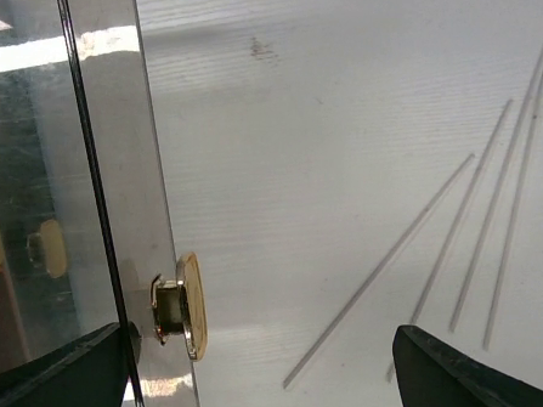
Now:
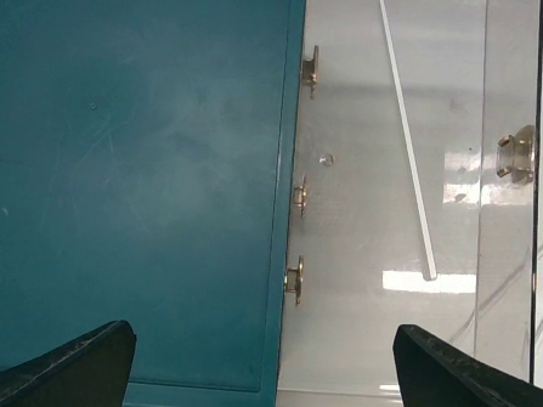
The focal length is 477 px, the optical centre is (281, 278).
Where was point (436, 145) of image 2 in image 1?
[242, 116]
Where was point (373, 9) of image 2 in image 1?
out of view
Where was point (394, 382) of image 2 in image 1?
out of view
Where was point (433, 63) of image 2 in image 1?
out of view
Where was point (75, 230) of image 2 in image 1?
out of view
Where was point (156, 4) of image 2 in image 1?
out of view
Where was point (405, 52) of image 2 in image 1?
out of view
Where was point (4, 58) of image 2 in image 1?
out of view
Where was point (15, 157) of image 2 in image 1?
out of view
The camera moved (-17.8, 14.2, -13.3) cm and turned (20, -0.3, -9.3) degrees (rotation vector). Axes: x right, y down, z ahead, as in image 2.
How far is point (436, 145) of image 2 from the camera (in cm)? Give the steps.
Match in image 1: (242, 116)
Lens distortion: small
Corrected for the turn = (242, 116) rotated by (-20, 0.3, 9.3) degrees = (259, 284)
Disparity in x = 259 - 436 = -177 px
Pixels from centre = 259 - 281 = -22 px
Depth = (focal length * move right - pixels from centre * move ahead) / disparity = (477 * (-17.8) - (-22) * (-13.3)) / (-177) = (-8490.6 - 292.6) / (-177) = -8783.2 / (-177) = 49.6 cm
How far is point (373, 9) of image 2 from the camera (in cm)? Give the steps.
Match in image 1: out of view, so can't triangulate
Depth ~ 50.3 cm
